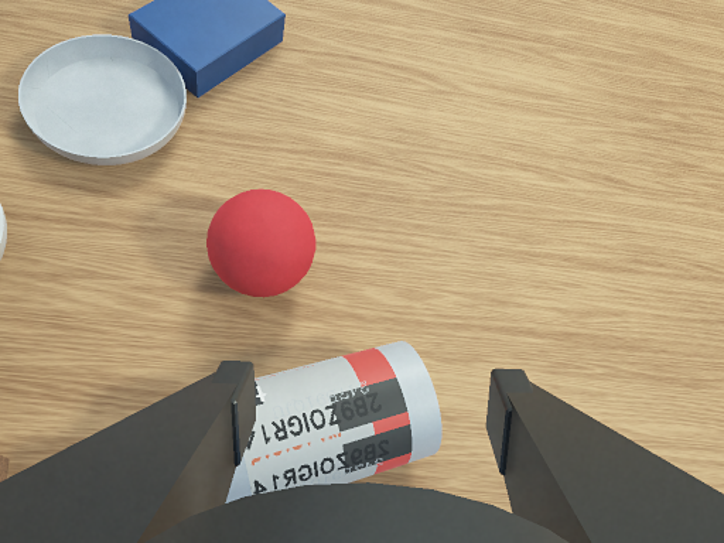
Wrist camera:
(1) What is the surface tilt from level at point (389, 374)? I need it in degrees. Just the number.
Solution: 19
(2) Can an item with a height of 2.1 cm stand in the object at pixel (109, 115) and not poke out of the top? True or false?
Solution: False.
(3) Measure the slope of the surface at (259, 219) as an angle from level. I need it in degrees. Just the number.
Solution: 7
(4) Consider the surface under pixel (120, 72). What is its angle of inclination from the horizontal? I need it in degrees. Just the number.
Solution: 0
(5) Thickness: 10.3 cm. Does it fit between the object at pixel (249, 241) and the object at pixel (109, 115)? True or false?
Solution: False.
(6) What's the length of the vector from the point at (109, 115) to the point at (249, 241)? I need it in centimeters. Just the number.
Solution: 14.4
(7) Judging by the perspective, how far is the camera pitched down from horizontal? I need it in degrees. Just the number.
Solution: 62
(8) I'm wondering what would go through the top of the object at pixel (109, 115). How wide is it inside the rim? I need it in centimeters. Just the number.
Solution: 8.9
